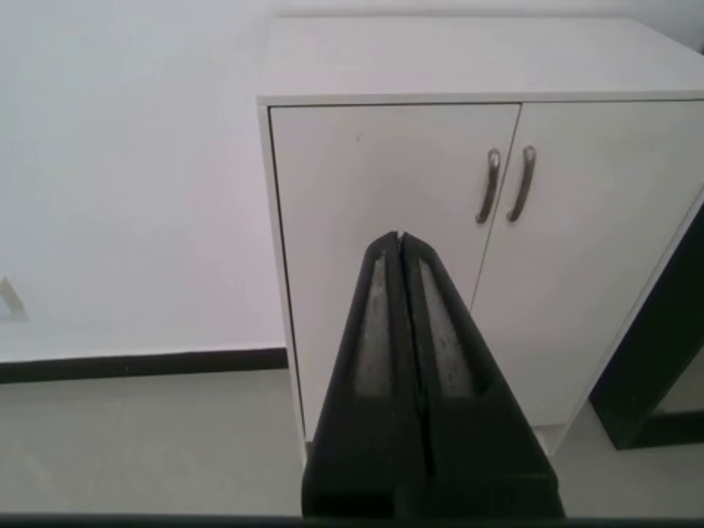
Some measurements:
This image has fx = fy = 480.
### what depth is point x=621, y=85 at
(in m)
Roughly 0.428 metres.

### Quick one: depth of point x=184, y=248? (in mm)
Roughly 800 millimetres.

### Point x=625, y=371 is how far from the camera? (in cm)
Roughly 84.9 centimetres.

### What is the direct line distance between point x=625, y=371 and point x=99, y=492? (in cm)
Roughly 96.2 centimetres.

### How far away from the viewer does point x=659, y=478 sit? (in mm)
Roughly 887 millimetres.

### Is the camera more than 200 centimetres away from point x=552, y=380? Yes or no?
No.

